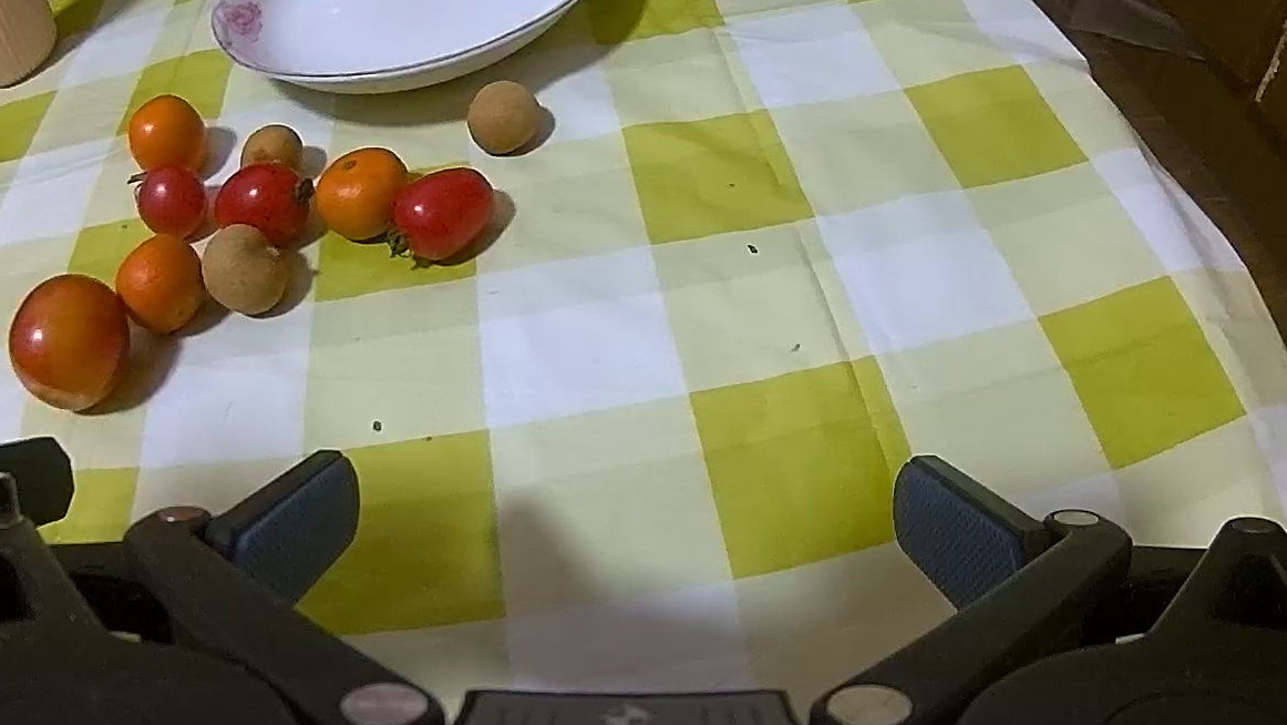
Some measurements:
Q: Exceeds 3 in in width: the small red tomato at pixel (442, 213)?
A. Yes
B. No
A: B.
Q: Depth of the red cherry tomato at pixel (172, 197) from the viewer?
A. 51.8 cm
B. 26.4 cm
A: B.
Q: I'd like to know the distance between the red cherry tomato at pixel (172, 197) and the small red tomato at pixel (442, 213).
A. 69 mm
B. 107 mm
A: B.
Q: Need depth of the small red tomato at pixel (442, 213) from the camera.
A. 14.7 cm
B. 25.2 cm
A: B.
